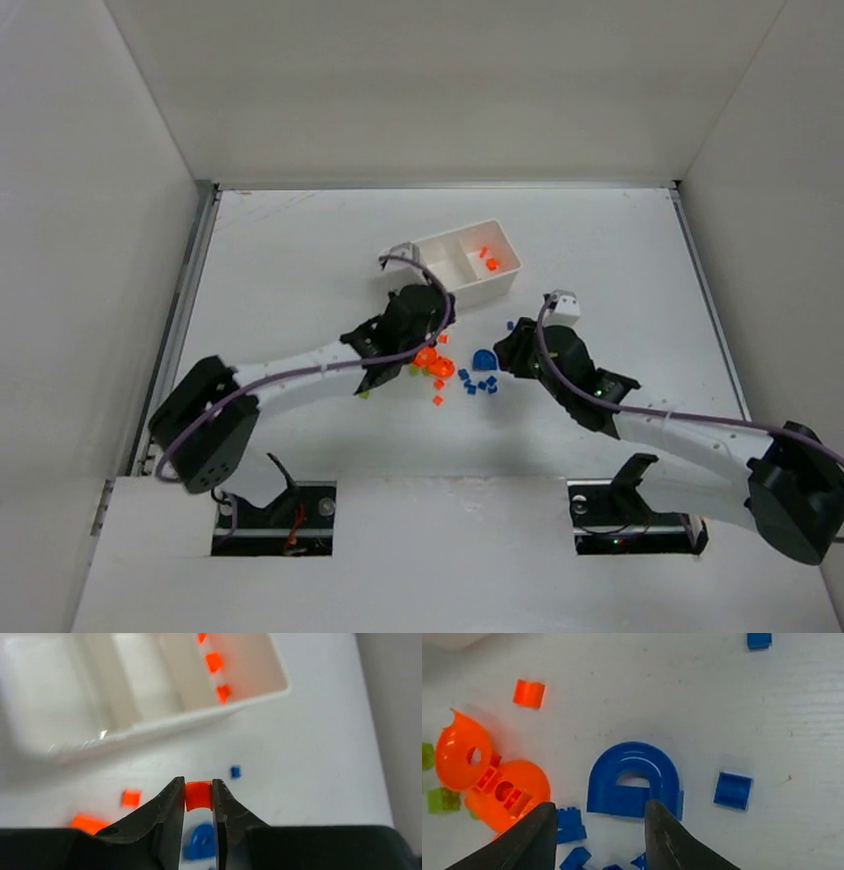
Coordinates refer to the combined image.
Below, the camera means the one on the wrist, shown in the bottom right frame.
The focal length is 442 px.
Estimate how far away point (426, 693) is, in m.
0.329
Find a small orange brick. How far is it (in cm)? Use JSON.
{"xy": [529, 692], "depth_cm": 27.9}
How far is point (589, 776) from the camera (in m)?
0.260
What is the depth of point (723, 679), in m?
0.231
